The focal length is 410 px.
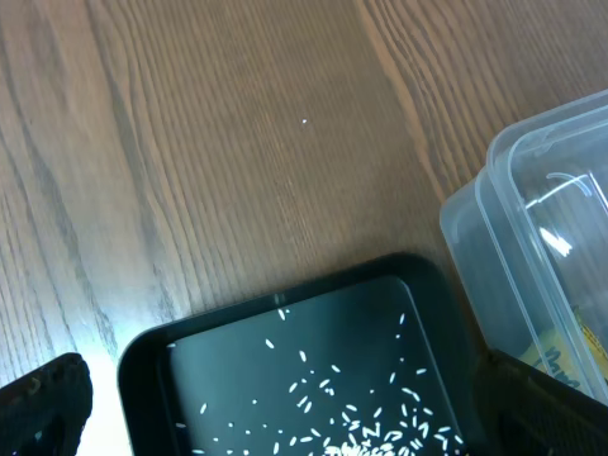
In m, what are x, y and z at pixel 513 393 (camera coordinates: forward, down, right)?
(0.079, 0.031, 0.039)

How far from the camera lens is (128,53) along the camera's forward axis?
291mm

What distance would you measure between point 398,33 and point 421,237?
152 millimetres

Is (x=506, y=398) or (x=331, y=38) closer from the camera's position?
(x=506, y=398)

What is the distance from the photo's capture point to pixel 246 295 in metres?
0.26

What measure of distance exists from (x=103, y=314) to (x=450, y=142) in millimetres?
261

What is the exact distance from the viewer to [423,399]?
0.846ft

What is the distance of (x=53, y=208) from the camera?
267 mm

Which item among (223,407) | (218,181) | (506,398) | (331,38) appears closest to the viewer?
(506,398)

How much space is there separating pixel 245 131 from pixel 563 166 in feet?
0.71

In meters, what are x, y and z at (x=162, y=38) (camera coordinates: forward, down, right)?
(0.295, -0.139, -0.104)

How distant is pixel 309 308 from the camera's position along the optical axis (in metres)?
0.26

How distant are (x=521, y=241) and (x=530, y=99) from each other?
0.17 meters

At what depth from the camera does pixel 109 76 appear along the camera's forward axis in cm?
28.7

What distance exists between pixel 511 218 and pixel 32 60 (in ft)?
1.08

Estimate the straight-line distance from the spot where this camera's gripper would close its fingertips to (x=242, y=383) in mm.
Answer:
173

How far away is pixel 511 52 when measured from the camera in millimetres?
308

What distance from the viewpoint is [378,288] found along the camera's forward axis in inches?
10.56

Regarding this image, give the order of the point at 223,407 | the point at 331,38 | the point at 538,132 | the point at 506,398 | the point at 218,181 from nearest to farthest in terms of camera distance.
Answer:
the point at 506,398 → the point at 538,132 → the point at 223,407 → the point at 218,181 → the point at 331,38

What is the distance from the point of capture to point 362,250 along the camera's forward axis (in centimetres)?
27.5

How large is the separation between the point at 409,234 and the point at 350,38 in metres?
0.15

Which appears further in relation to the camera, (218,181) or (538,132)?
(218,181)

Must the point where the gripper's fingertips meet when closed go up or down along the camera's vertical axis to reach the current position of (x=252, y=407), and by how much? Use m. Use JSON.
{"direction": "down", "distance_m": 0.076}

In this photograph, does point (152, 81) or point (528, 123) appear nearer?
point (528, 123)

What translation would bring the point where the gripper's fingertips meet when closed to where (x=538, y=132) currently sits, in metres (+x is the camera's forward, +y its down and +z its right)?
(0.094, -0.077, 0.111)

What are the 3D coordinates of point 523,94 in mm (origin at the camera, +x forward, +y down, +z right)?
(303, -95, 156)

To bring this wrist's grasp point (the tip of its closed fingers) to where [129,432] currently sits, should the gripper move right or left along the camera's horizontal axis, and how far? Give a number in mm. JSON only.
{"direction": "left", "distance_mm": 90}
